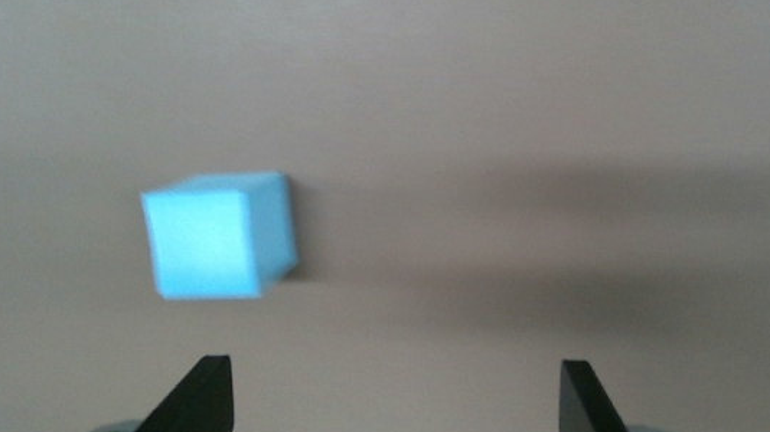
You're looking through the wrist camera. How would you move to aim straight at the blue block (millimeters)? left: 105mm, up: 10mm
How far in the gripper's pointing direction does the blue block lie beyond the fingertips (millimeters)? 141mm
